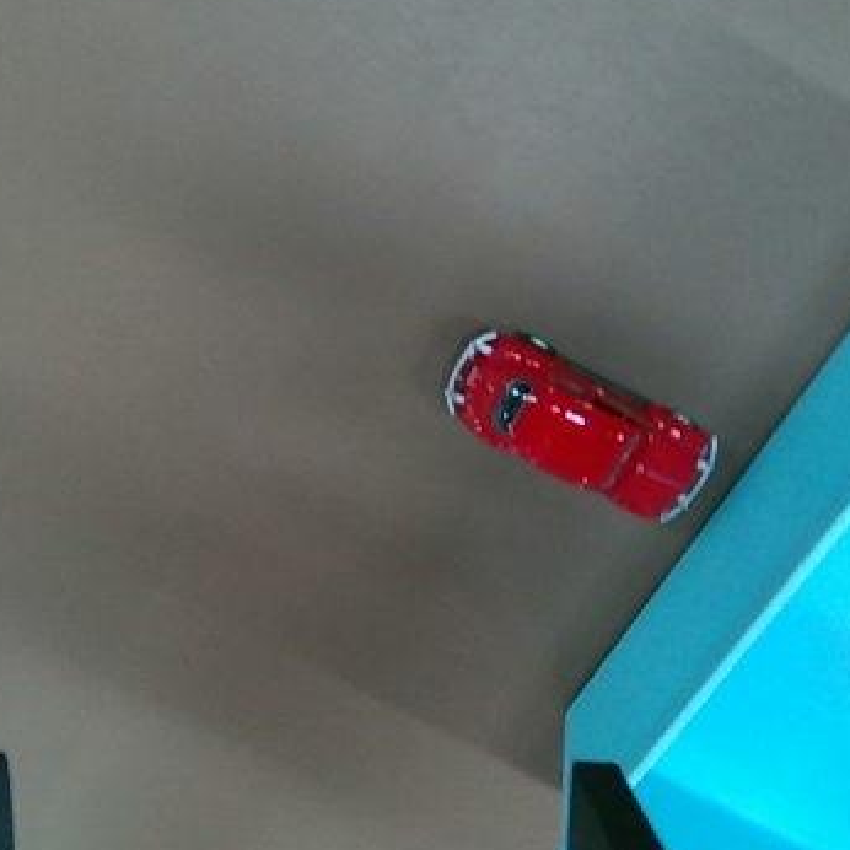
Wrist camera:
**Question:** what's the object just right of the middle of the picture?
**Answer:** it's a small red toy car.

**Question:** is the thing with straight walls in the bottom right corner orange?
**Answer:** no, it's bright blue

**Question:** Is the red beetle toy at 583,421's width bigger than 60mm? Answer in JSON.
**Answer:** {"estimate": false}

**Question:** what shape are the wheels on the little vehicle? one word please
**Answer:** round

